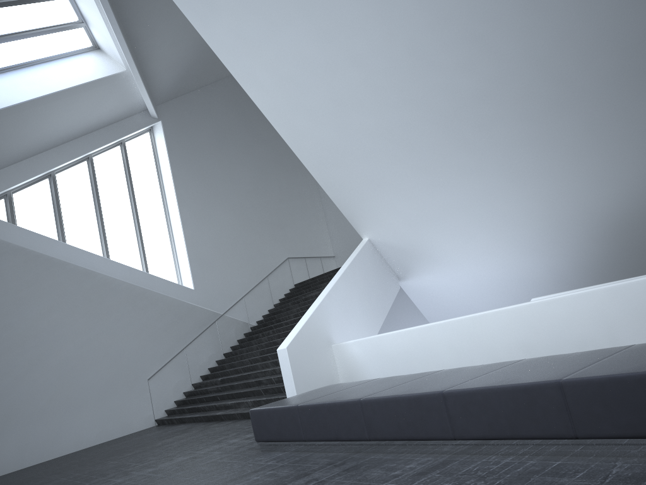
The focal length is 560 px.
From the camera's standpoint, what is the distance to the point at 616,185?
9853mm

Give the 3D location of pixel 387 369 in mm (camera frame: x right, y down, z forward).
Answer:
(1249, 2479, 10910)

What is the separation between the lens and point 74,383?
1396 centimetres

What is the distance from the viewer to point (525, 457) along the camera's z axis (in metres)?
4.45

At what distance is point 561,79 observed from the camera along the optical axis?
8.46m

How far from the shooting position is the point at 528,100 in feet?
29.8

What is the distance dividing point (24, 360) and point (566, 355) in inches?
481

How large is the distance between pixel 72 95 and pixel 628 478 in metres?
14.8

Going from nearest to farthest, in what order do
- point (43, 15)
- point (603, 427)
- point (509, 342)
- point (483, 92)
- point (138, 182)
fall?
point (603, 427)
point (509, 342)
point (483, 92)
point (43, 15)
point (138, 182)

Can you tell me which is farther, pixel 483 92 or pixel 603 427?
pixel 483 92

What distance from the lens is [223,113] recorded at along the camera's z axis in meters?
21.7

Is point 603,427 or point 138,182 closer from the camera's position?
point 603,427

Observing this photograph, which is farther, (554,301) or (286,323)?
(286,323)

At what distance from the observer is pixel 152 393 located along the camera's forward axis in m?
15.6

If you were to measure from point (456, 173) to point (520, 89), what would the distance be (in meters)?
2.85

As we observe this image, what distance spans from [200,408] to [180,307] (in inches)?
160

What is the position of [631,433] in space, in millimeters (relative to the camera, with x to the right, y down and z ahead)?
(2115, 1309, 3839)

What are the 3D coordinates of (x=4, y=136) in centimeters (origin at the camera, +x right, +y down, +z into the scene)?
(-754, -250, 1325)

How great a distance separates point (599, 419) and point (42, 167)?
48.6ft

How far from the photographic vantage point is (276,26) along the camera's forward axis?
10.2 meters

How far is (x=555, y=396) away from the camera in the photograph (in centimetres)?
424

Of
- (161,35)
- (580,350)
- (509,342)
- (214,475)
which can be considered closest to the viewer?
(214,475)

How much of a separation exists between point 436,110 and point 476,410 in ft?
22.0
